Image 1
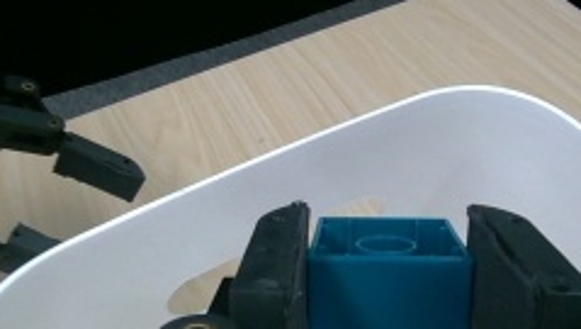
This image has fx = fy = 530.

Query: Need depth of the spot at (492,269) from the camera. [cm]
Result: approximately 8.3 cm
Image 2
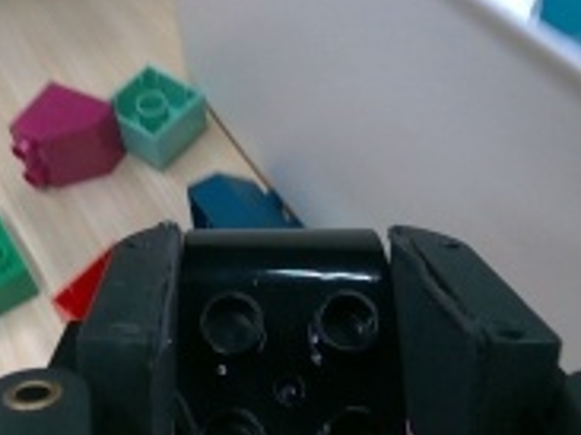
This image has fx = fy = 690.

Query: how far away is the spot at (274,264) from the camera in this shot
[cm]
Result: approximately 10.2 cm
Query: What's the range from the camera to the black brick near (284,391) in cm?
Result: approximately 9.6 cm
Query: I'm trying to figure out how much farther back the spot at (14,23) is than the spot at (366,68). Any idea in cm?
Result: approximately 18.2 cm
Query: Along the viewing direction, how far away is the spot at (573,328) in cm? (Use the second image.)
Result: approximately 15.5 cm
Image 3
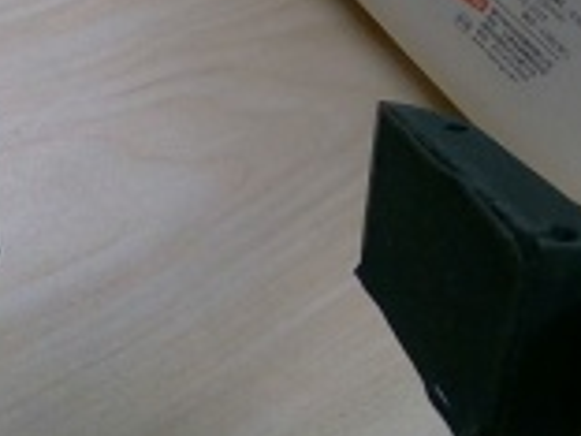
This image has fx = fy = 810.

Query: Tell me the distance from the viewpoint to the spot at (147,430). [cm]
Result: approximately 14.3 cm
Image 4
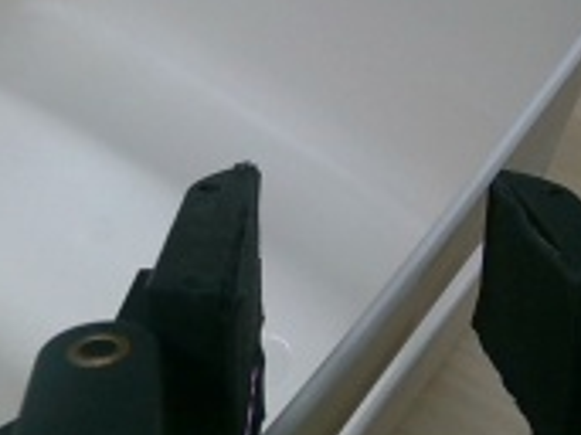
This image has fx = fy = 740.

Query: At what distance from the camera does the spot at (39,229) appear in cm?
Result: approximately 26.3 cm
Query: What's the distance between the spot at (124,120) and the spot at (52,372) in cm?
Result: approximately 22.9 cm
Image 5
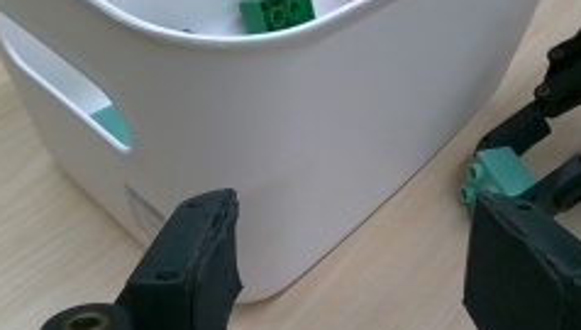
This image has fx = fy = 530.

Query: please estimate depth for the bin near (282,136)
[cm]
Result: approximately 16.1 cm
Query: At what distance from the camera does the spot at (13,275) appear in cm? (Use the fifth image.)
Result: approximately 24.8 cm
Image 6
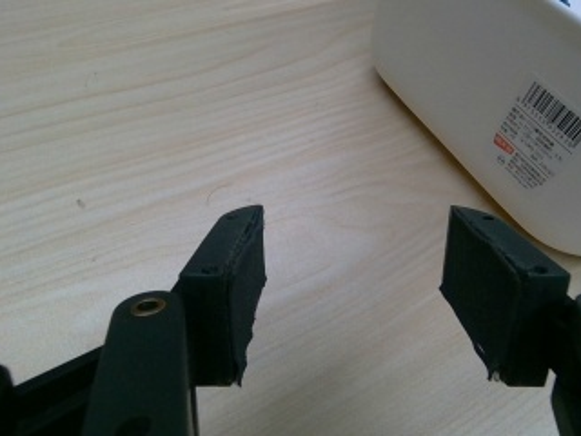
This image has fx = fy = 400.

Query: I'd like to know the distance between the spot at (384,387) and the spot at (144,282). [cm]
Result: approximately 9.6 cm
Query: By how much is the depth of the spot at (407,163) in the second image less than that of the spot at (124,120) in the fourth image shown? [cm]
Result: 11.3 cm
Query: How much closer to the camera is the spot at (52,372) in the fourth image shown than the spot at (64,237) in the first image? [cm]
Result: 26.3 cm
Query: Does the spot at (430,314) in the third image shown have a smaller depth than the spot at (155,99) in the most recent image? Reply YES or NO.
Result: YES
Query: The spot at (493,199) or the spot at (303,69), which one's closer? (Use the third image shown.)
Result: the spot at (493,199)
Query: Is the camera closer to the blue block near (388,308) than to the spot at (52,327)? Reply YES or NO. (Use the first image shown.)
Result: YES
